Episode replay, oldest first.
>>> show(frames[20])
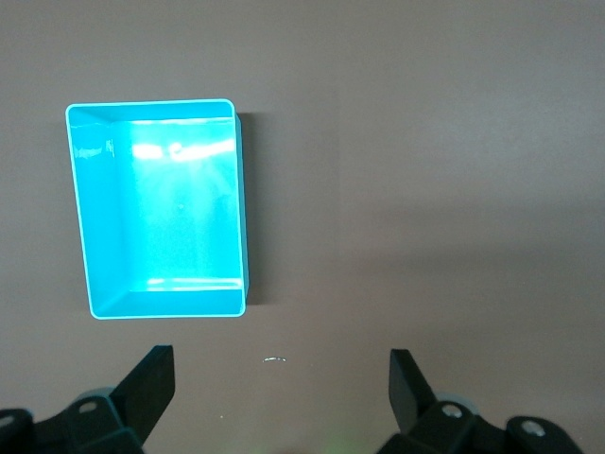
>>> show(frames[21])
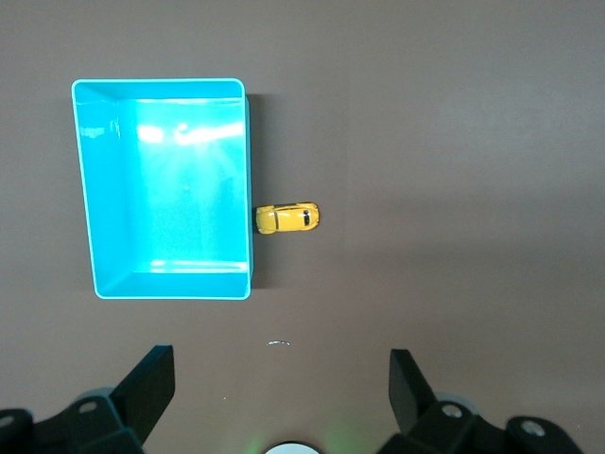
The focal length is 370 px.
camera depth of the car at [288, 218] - 60.6 centimeters.
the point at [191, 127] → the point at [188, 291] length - 27.0 centimeters.
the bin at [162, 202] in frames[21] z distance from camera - 63.3 centimeters.
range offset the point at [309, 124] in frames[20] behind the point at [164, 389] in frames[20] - 46.7 centimeters.
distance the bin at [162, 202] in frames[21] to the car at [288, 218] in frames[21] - 22.4 centimeters.
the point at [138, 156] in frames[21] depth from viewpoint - 61.7 centimeters.
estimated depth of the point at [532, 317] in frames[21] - 67.4 centimeters.
